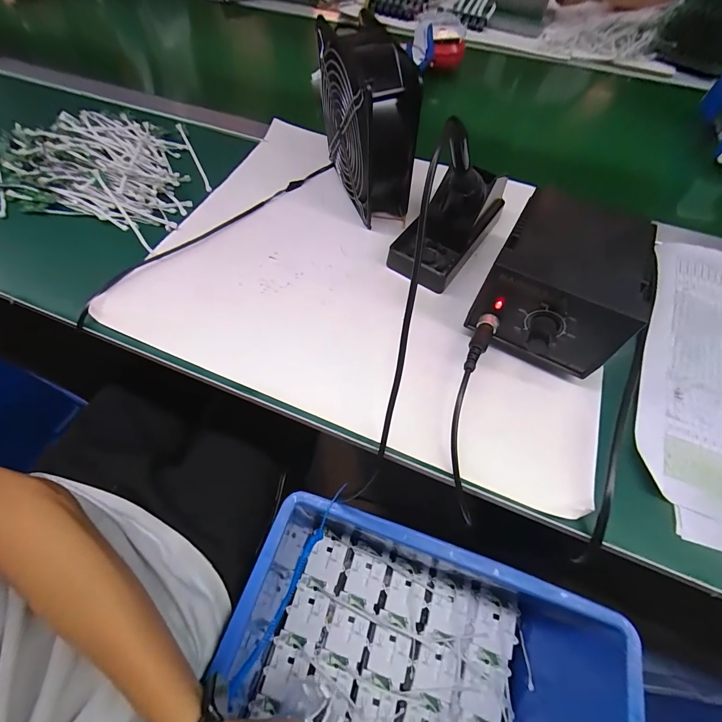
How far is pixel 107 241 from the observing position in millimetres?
404

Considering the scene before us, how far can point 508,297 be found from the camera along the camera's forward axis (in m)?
0.284

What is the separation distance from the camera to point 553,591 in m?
0.377

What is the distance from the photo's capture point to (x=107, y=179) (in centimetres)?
42.2

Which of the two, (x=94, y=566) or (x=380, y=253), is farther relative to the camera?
(x=380, y=253)

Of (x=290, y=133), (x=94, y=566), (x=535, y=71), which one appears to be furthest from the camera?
(x=535, y=71)

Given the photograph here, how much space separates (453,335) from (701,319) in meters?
0.242

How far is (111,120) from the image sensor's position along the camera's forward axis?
0.473 m

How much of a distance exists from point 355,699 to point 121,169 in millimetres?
801

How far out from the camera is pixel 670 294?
0.346 m

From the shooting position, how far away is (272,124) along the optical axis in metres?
0.483

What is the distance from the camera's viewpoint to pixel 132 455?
44.8 cm

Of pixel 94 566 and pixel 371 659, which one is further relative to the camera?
pixel 371 659

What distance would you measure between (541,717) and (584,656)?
106mm

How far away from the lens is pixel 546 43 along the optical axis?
0.620 metres

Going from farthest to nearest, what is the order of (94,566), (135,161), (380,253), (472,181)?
(135,161), (380,253), (472,181), (94,566)

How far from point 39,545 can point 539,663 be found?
662 millimetres

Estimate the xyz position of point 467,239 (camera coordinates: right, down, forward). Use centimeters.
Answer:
(11.4, -13.0, 37.0)

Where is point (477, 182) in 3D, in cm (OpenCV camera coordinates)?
(11.2, -17.2, 33.4)

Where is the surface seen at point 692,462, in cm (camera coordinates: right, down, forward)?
(26.7, 8.2, 27.8)

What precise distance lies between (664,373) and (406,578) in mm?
494

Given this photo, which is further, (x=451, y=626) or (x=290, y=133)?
(x=451, y=626)

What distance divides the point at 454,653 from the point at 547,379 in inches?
19.46
